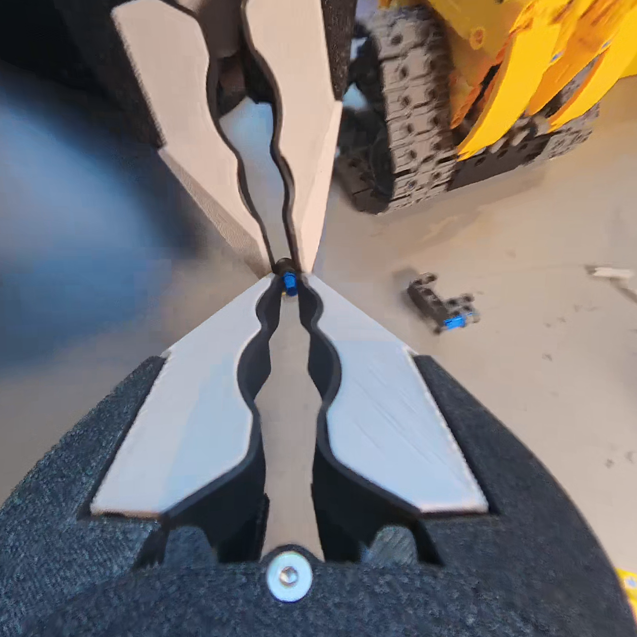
Input: is the camera less than 0.1 metres away from the yellow tracked vehicle model located at 515,45
Yes or no?
Output: no
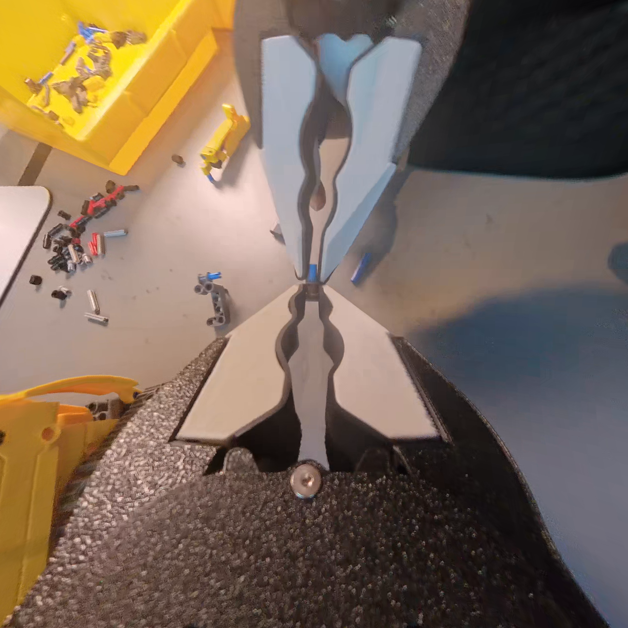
Input: is the camera less than 0.08 metres away from the grey table located at 476,237
Yes or no?
Output: no
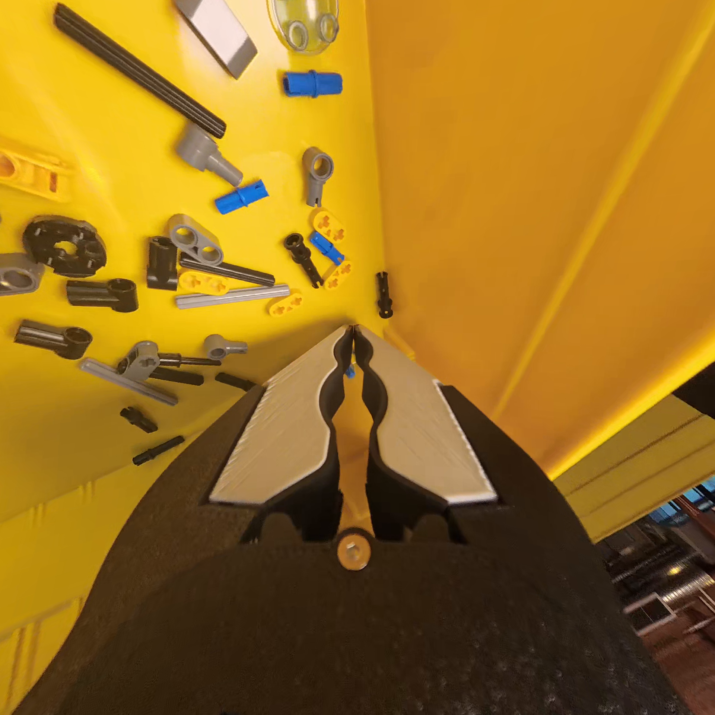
Input: is the camera less than 0.03 metres away from the yellow bin located at 522,193
Yes or no?
Output: no
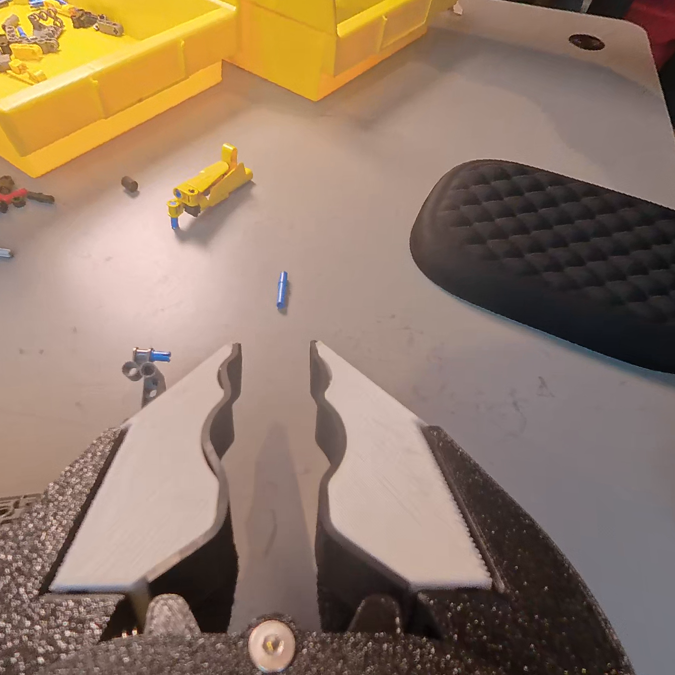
Input: is the camera less than 0.1 metres away from the grey desk located at 480,429
Yes or no?
Output: no
